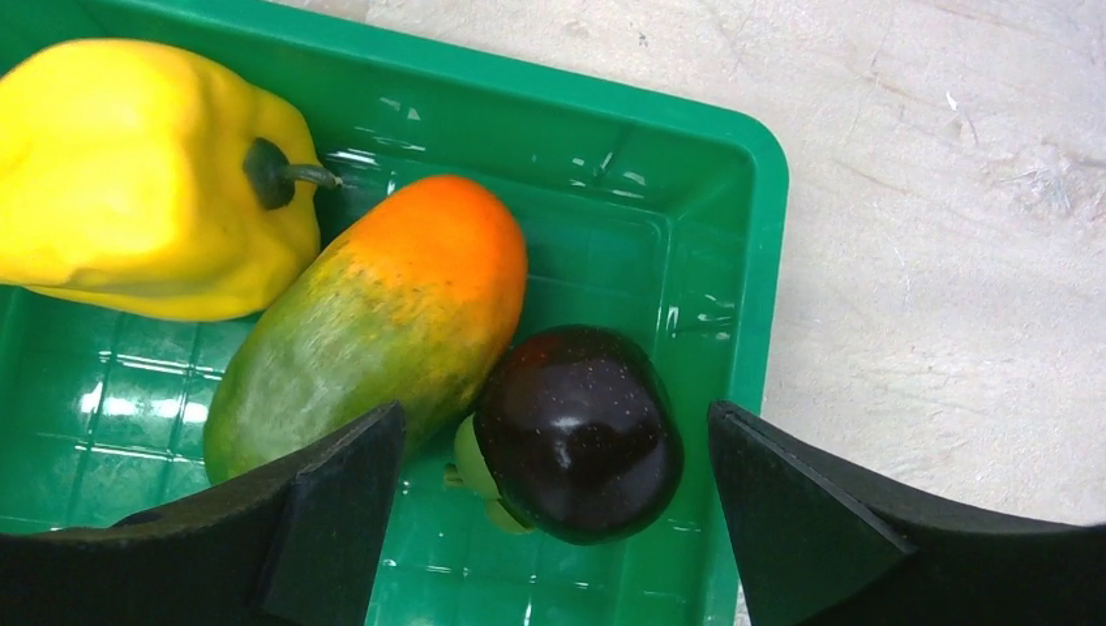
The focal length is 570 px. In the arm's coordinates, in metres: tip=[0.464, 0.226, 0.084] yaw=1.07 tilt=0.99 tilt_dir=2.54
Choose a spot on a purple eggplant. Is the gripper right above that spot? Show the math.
Purple eggplant: pixel (581, 431)
Spot straight below the gripper: (555, 421)
Offset right in the picture ~ 0.006 m
Offset up in the picture ~ -0.003 m
Picture right, in the arm's axes = (cos(yaw), sin(yaw)) = (cos(1.07), sin(1.07)) = (0.480, 0.877)
Picture up, in the arm's axes = (-sin(yaw), cos(yaw)) = (-0.877, 0.480)
Move = offset right * picture right + offset up * picture up = 0.006 * (0.480, 0.877) + (-0.003) * (-0.877, 0.480) = (0.006, 0.004) m
New position = tip + move = (0.464, 0.226) + (0.006, 0.004) = (0.470, 0.230) m
Length of the move = sqrt(0.006**2 + 0.004**2) = 0.007 m
Lined up (within 0.02 m)? 0.007 < 0.02, so yes
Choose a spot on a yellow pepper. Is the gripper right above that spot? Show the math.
Yellow pepper: pixel (144, 183)
Spot straight below the gripper: (555, 421)
Offset right in the picture ~ -0.098 m
Offset up in the picture ~ 0.054 m
Picture right, in the arm's axes = (cos(yaw), sin(yaw)) = (cos(1.07), sin(1.07)) = (0.480, 0.877)
Picture up, in the arm's axes = (-sin(yaw), cos(yaw)) = (-0.877, 0.480)
Move = offset right * picture right + offset up * picture up = -0.098 * (0.480, 0.877) + 0.054 * (-0.877, 0.480) = (-0.094, -0.060) m
New position = tip + move = (0.464, 0.226) + (-0.094, -0.060) = (0.370, 0.166) m
Length of the move = sqrt((-0.094)**2 + (-0.060)**2) = 0.112 m
Lined up (within 0.02 m)? 0.112 >= 0.02, so no
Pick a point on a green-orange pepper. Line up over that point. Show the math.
Green-orange pepper: pixel (378, 326)
Spot straight below the gripper: (555, 421)
Offset right in the picture ~ -0.047 m
Offset up in the picture ~ 0.025 m
Picture right, in the arm's axes = (cos(yaw), sin(yaw)) = (cos(1.07), sin(1.07)) = (0.480, 0.877)
Picture up, in the arm's axes = (-sin(yaw), cos(yaw)) = (-0.877, 0.480)
Move = offset right * picture right + offset up * picture up = -0.047 * (0.480, 0.877) + 0.025 * (-0.877, 0.480) = (-0.044, -0.029) m
New position = tip + move = (0.464, 0.226) + (-0.044, -0.029) = (0.420, 0.197) m
Length of the move = sqrt((-0.044)**2 + (-0.029)**2) = 0.053 m
Lined up already (within 0.02 m)? 0.053 >= 0.02, so no
